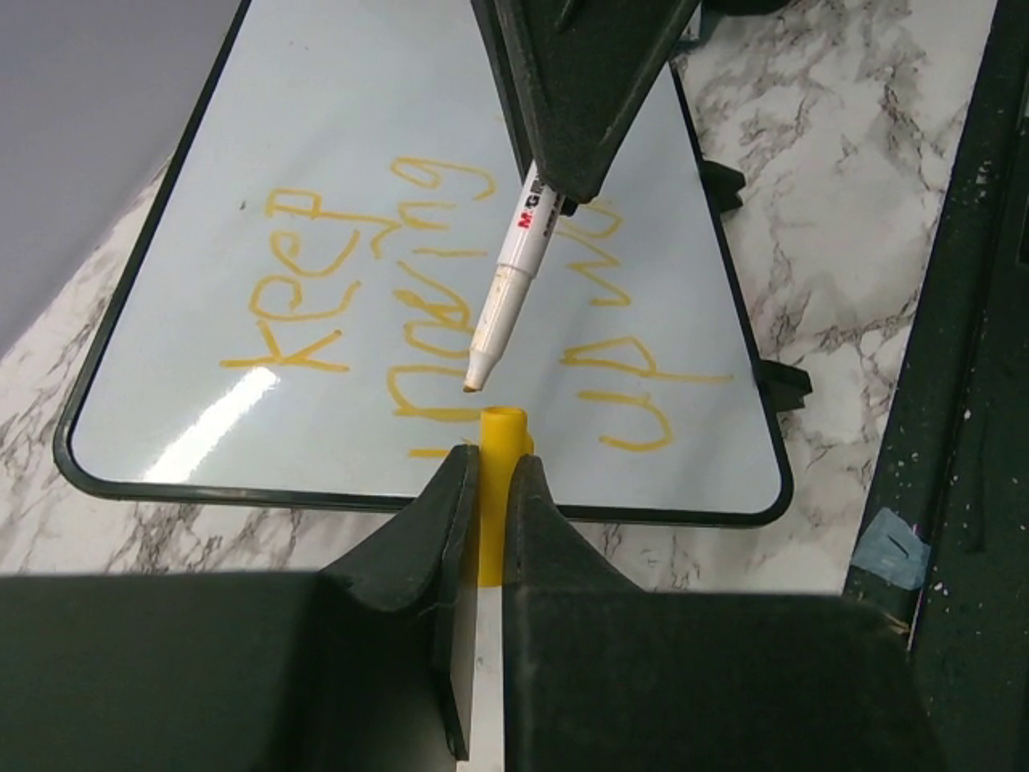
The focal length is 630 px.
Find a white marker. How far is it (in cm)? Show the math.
Location: (534, 221)
Edges: (473, 392), (546, 185)
Size in the image = √((546 - 473)² + (392 - 185)²) = 219 px
Real size ≈ 5.0 cm
Depth = focal length × real size / size in the image = 630 × 5.0 / 219 = 14.4 cm
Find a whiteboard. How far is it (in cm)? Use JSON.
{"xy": [277, 361], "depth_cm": 26.5}
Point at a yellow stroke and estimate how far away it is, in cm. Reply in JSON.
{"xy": [573, 354], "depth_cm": 29.5}
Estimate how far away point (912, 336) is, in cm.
33.7
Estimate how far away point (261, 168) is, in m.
0.324
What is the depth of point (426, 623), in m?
0.078
